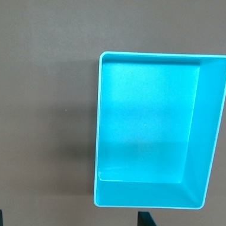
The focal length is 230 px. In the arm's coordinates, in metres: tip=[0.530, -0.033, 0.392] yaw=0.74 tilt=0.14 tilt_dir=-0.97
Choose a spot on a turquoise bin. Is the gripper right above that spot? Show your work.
Turquoise bin: pixel (207, 126)
Spot straight below the gripper: (84, 117)
Gap right in the image ≈ 0.262 m
Gap up in the image ≈ -0.009 m
Image right, in the arm's axes = (cos(yaw), sin(yaw)) = (cos(0.74), sin(0.74)) = (0.738, 0.674)
Image up, in the arm's axes = (-sin(yaw), cos(yaw)) = (-0.674, 0.738)
Move = gap right × image right + gap up × image up = 0.262 × (0.738, 0.674) + (-0.009) × (-0.674, 0.738) = (0.199, 0.170) m
Target = tip + move = (0.530, -0.033) + (0.199, 0.170) = (0.729, 0.137) m
Distance to move = √(0.199² + 0.170²) = 0.262 m
Lined up (within 0.02 m)? 0.262 ≥ 0.02, so no
